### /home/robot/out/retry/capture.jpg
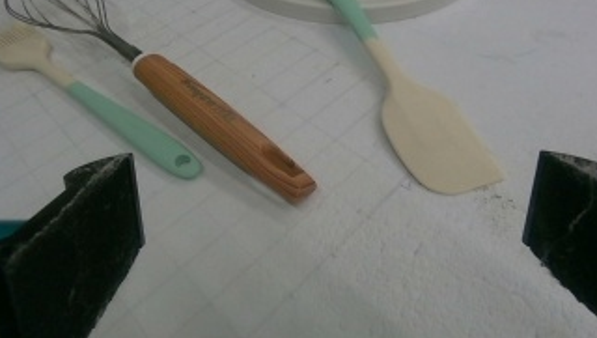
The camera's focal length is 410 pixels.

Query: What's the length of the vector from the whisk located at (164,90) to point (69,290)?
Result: 6.1 inches.
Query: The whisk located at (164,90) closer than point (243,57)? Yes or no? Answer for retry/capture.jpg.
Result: Yes.
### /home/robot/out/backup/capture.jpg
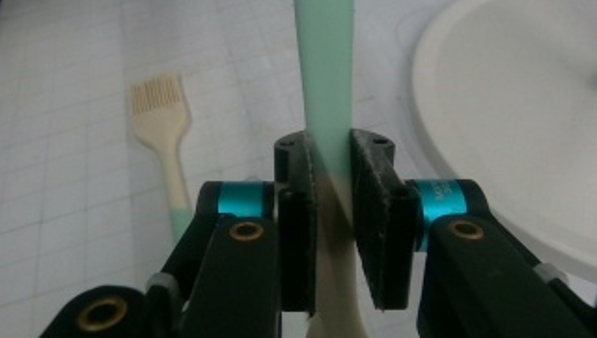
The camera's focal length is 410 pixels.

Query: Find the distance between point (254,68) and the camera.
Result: 10.0 inches.
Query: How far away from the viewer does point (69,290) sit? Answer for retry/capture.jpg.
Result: 2.6 inches.
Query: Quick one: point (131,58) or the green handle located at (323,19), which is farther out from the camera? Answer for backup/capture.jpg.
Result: Point (131,58).
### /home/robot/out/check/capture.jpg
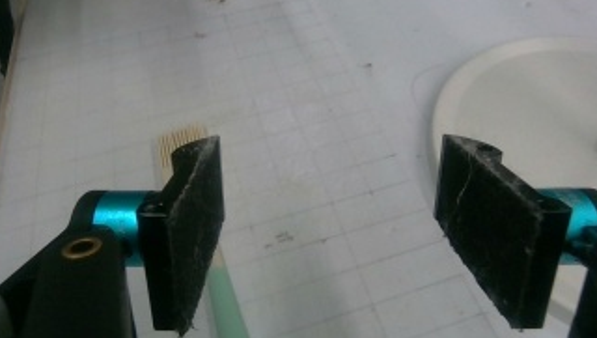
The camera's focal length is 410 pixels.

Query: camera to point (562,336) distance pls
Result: 7.4 inches.
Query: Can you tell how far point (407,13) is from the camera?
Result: 12.9 inches.
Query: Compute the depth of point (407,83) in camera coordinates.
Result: 11.1 inches.
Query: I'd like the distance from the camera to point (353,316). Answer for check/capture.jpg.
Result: 7.7 inches.
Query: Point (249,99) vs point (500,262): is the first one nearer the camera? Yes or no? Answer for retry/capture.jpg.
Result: No.
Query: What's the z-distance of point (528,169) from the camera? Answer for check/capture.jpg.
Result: 8.9 inches.
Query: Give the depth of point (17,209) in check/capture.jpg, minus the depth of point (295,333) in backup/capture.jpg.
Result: 2.6 inches.
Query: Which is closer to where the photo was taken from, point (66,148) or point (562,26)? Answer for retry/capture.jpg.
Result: Point (66,148).
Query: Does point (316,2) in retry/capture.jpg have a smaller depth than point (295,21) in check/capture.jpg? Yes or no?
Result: Yes.
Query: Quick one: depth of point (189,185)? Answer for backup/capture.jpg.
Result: 8.3 inches.
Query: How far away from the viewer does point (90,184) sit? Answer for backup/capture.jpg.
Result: 8.6 inches.
